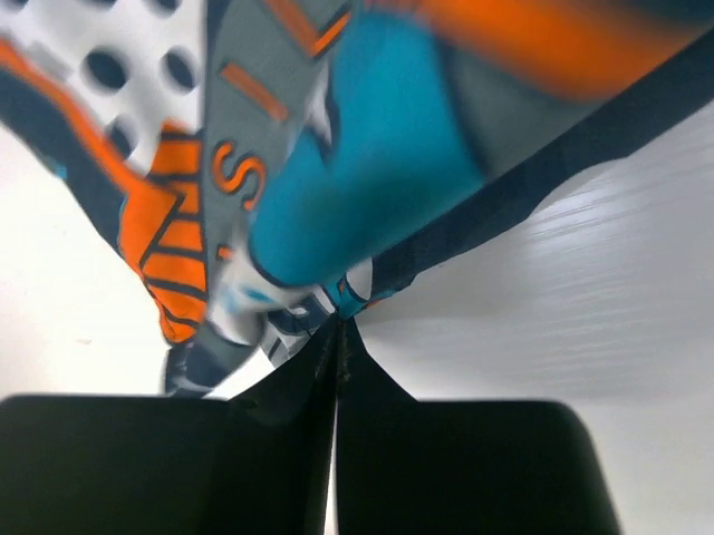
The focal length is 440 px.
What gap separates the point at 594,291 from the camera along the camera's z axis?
11.9 centimetres

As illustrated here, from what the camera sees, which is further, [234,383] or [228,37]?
[234,383]

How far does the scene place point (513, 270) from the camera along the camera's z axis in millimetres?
123

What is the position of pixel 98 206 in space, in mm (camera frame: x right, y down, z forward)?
(-94, -24, 157)

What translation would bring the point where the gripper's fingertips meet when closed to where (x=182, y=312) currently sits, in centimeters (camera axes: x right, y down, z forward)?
(-6.0, -0.1, 1.6)

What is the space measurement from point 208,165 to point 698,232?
0.129 meters

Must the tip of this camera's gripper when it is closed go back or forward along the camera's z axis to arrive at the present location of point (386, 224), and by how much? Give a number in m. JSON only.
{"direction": "back", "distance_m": 0.041}

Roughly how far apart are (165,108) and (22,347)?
0.193 metres

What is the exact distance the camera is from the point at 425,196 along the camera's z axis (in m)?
0.102

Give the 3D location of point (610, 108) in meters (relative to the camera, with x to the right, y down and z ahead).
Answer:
(0.052, -0.034, 0.090)

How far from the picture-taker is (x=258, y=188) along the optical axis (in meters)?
0.122

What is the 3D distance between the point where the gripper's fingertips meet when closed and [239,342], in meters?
0.035

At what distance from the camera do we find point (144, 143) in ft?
0.436

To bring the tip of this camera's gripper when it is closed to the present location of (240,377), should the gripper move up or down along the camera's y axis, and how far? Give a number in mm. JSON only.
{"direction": "down", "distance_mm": 30}

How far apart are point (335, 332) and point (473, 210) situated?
5.0 cm

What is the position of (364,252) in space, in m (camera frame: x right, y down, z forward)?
(0.002, -0.005, 0.117)

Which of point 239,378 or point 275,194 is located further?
point 239,378

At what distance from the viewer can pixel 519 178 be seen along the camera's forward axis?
0.104 m

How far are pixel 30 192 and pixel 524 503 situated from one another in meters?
0.200

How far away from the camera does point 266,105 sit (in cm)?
11.1

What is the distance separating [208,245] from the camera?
14.3cm

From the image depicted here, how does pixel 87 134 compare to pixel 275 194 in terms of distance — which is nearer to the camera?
pixel 275 194

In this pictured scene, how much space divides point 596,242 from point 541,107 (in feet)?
0.144

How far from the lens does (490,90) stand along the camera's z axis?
0.084 metres

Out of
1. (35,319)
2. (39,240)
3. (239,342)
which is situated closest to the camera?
(239,342)

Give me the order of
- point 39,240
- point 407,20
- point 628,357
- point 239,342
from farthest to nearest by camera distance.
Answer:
point 39,240 → point 239,342 → point 628,357 → point 407,20
